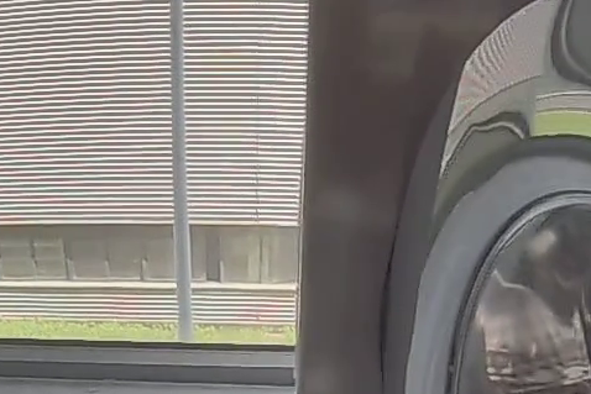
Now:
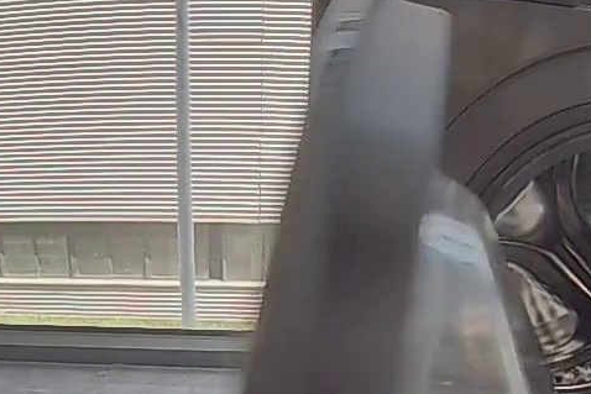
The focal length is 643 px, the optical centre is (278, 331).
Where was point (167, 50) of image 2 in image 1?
[161, 54]
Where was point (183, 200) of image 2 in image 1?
[179, 205]
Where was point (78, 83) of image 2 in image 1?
[69, 88]
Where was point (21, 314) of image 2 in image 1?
[15, 320]
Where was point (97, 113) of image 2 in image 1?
[88, 119]
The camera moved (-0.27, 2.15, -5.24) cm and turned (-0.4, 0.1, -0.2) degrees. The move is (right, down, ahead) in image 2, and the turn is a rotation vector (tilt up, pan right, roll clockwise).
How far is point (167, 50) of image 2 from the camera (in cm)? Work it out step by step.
In image 1: (161, 54)
Lens distortion: too large to triangulate
Depth ≈ 120.0 cm
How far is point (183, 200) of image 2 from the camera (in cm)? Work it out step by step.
In image 1: (179, 205)
Lens distortion: small
With the camera's turn undone = (179, 205) rotated by (0.4, -0.1, 0.2) degrees = (178, 200)
Shift in x = 178 - 183 = -5 px, too small to triangulate
Depth ≈ 133.4 cm
